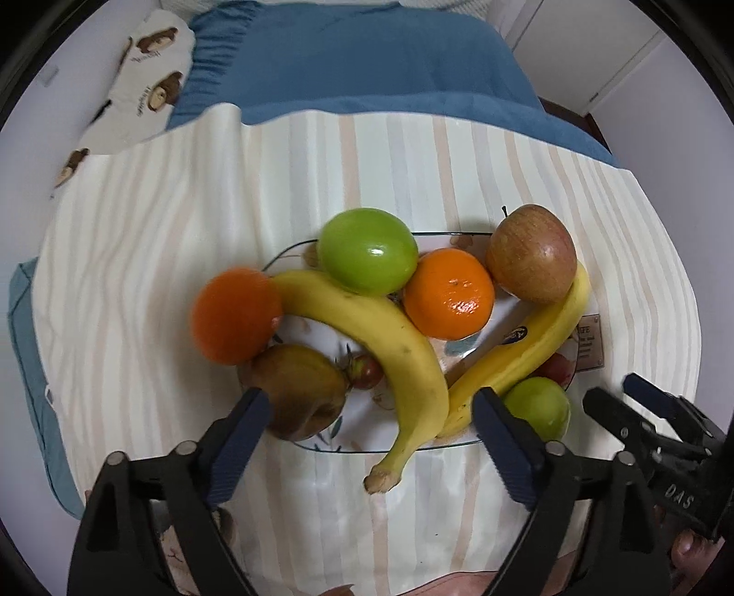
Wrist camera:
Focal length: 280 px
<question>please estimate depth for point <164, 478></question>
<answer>52 millimeters.</answer>
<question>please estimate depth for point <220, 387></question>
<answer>176 millimeters.</answer>
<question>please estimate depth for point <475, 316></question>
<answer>166 millimeters.</answer>
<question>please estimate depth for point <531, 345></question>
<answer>163 millimeters.</answer>
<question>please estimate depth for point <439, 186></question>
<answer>206 millimeters.</answer>
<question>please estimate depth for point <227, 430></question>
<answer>78 millimeters.</answer>
